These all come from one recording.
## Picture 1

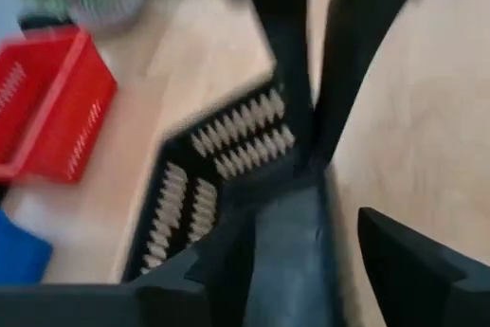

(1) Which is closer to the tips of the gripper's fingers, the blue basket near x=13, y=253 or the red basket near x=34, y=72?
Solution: blue basket
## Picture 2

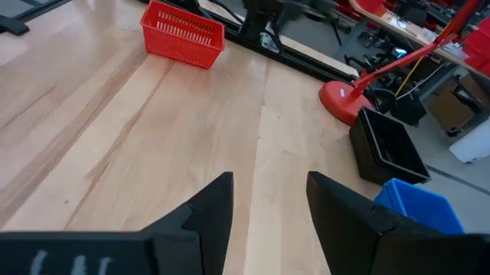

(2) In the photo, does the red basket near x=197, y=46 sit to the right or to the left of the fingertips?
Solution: left
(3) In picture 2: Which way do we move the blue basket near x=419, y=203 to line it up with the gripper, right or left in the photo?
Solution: left
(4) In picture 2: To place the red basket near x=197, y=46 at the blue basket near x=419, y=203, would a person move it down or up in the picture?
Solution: down
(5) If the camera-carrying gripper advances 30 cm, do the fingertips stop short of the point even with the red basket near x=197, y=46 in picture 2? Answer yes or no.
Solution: Yes.
